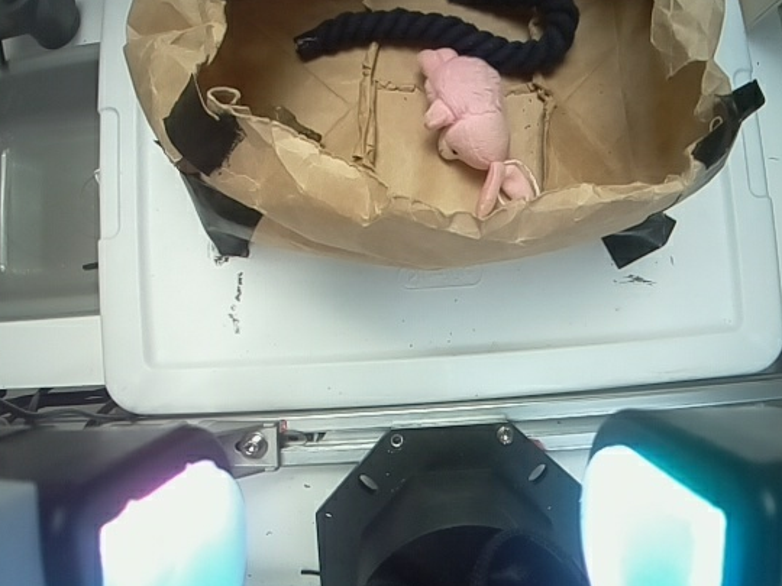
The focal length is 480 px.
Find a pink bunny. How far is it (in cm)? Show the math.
Location: (462, 84)
Opposite edges: (439, 138), (504, 116)
Size in the image = √((504 − 439)² + (138 − 116)²) = 69 px
Physical size ≈ 3.8 cm
Distance = focal length × physical size ÷ size in the image = 480 × 3.8 ÷ 69 = 26.4 cm
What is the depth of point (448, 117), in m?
0.264
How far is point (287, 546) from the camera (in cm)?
27.5
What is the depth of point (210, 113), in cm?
16.9
